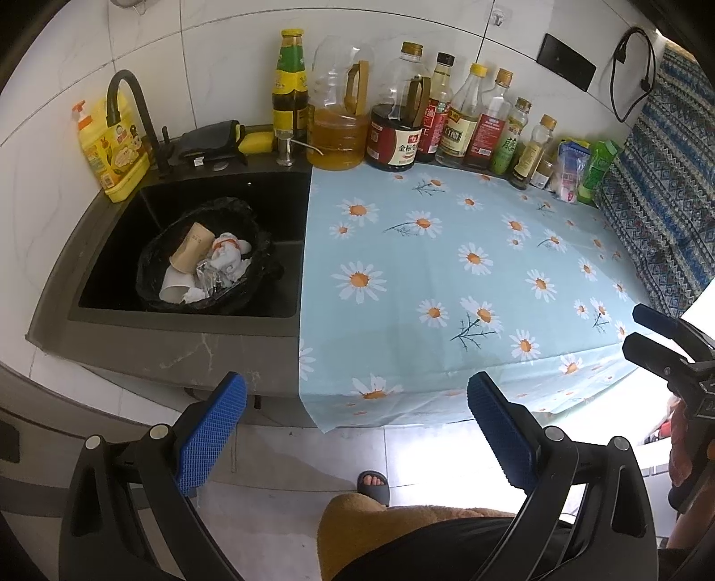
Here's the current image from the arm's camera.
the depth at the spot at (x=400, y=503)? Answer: around 89.6cm
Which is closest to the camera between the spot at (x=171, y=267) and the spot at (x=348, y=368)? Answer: the spot at (x=348, y=368)
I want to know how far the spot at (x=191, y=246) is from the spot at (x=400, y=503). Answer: around 114.3cm
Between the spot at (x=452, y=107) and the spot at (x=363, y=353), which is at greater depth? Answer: the spot at (x=452, y=107)
